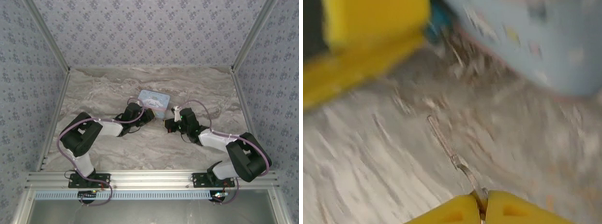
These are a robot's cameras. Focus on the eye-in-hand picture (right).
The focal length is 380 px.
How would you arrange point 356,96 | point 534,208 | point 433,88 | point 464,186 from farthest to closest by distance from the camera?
point 356,96, point 433,88, point 464,186, point 534,208

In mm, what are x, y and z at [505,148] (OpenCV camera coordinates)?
(24, 16, 170)

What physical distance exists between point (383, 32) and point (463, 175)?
0.09m

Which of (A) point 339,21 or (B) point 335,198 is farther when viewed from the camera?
(B) point 335,198

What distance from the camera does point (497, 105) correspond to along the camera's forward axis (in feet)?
0.58

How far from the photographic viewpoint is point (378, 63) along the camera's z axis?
152 mm

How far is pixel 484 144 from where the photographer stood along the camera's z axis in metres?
0.18

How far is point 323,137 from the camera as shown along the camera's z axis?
23.7 cm

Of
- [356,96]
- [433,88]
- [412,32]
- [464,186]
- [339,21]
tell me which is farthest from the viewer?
[356,96]

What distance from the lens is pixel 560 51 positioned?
105 mm

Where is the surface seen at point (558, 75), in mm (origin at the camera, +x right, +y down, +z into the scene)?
(35, -12, 121)

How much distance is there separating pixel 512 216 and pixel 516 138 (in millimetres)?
89

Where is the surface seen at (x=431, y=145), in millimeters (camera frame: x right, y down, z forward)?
(-10, 16, 192)

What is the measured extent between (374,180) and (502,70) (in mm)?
89

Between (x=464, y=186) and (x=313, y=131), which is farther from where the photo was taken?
(x=313, y=131)

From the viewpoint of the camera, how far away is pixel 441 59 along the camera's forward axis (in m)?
0.20

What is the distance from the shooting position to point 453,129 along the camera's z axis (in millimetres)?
188

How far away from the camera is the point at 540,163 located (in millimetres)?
159

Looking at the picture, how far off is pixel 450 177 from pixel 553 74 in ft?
0.27

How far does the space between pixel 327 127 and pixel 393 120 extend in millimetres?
52

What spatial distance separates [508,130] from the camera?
0.17m

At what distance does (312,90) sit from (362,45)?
0.04 meters

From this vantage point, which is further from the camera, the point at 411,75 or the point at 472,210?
the point at 411,75
